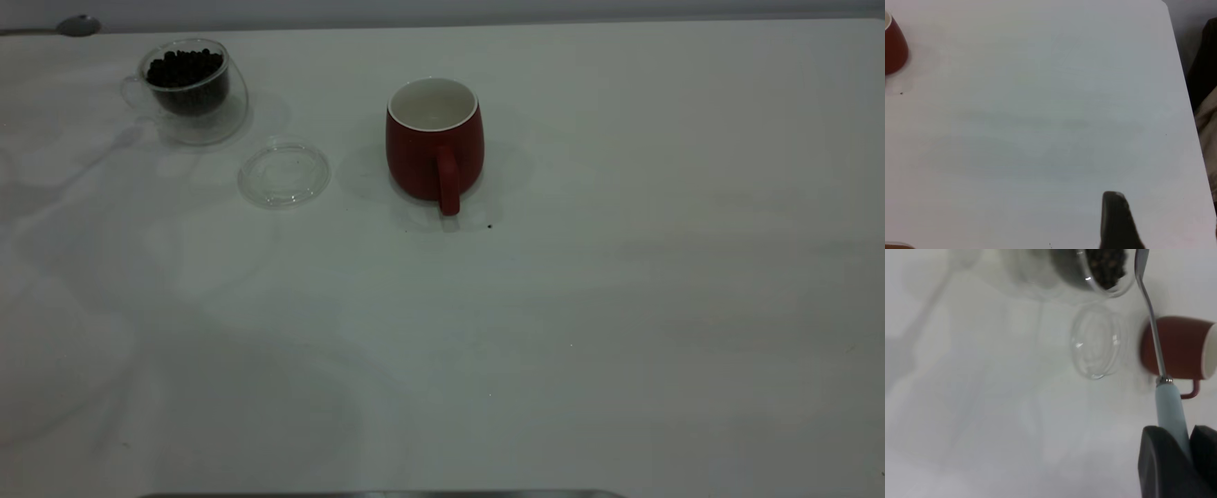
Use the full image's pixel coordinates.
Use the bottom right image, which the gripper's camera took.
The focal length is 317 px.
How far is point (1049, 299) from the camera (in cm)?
31.9
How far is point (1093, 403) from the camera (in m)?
0.40
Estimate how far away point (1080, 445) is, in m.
0.40
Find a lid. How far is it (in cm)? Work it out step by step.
Position in the image: (1094, 347)
Endpoints: (1093, 379), (1102, 304)
Span in pixels = sqrt((1102 - 1093)**2 + (379 - 304)**2) = 76 px
True span ~ 9.1 cm
Depth = focal length * true span / span in pixels = 317 * 9.1 / 76 = 38.0 cm
